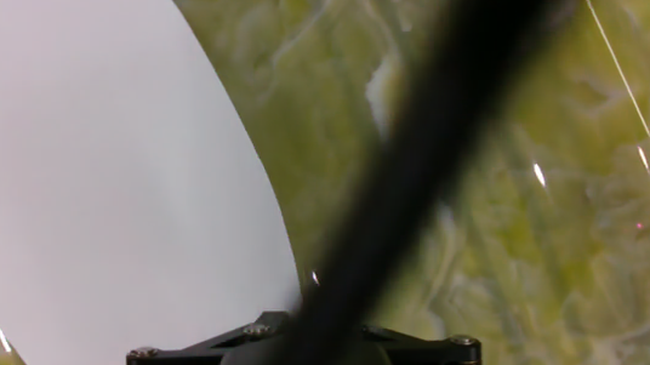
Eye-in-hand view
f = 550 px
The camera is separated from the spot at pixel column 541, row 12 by 329 millimeters.
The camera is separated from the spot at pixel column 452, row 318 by 357 millimeters.
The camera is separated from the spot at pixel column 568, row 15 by 329 millimeters.
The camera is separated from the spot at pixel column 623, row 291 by 354 millimeters.
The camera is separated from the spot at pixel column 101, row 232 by 338 millimeters.
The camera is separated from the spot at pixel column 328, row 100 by 333 millimeters.
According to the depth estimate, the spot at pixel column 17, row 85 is 323 millimeters from the camera.
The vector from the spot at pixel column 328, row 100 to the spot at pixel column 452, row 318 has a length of 161 millimeters.
